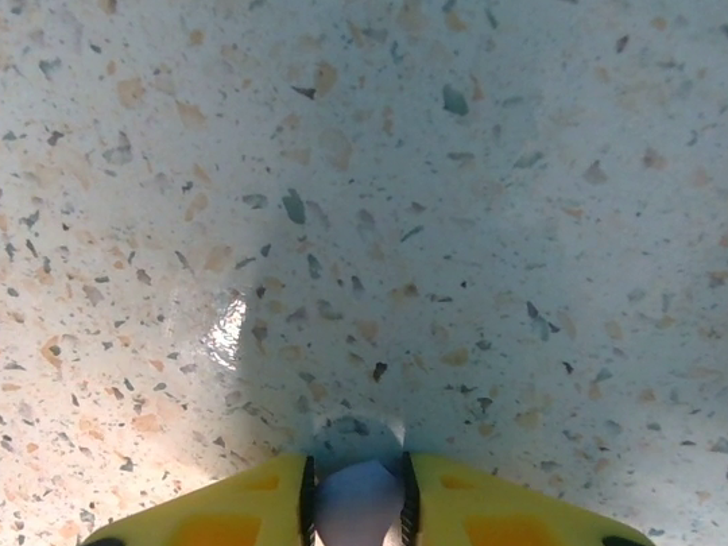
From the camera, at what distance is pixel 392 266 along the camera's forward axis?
7.9cm

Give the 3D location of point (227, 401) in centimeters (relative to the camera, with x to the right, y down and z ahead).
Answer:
(-2.4, 2.2, 9.0)

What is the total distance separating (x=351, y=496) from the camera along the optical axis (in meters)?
0.087

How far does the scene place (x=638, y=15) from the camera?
0.214ft

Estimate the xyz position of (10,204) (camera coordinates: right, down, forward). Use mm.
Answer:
(-56, -11, 81)

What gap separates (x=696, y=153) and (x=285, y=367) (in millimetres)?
67

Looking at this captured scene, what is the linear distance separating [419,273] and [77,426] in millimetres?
69

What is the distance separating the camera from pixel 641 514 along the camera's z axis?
9.0 cm

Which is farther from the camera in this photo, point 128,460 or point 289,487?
point 128,460

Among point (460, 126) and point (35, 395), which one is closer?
point (460, 126)

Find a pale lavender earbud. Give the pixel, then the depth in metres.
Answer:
[352,517], 0.086 metres

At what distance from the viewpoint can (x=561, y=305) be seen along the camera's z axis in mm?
79

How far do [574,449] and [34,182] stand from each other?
9.6 cm

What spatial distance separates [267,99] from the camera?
7.2 cm

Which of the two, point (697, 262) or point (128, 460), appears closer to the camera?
point (697, 262)

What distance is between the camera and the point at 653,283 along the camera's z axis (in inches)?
3.00

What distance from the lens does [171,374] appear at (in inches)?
3.51

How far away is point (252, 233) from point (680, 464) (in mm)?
78
